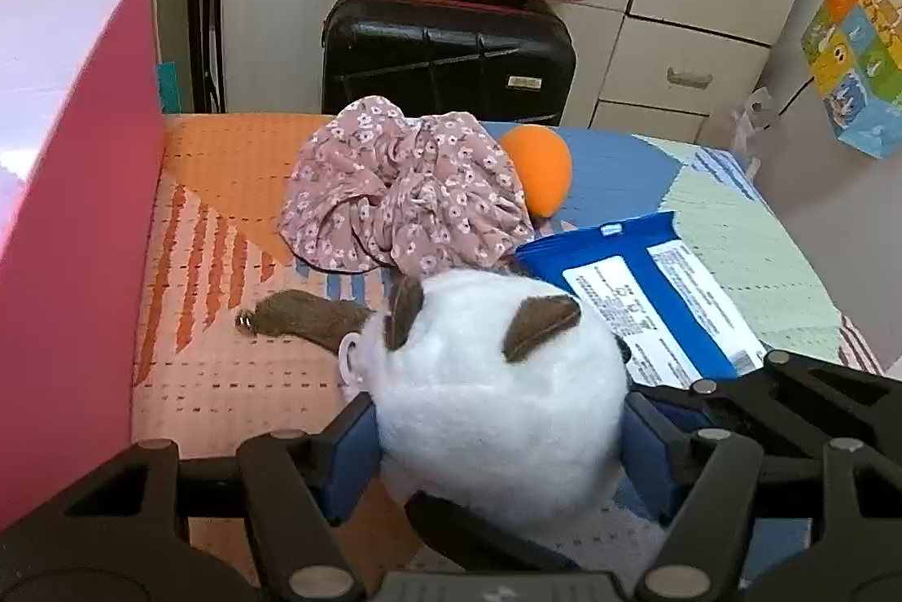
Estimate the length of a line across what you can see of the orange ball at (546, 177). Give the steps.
Physical size: about 4.4 cm
Edge pixels: (525, 125), (559, 207)
Size in the image = sqrt((559 - 525)^2 + (207 - 125)^2) = 89 px
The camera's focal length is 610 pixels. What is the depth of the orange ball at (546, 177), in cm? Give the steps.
Distance = focal length * physical size / size in the image = 610 * 4.4 / 89 = 30.2 cm
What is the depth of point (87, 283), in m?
0.145
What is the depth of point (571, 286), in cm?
24.8
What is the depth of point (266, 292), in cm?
23.6
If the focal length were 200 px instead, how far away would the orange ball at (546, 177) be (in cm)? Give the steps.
Distance = focal length * physical size / size in the image = 200 * 4.4 / 89 = 9.9 cm
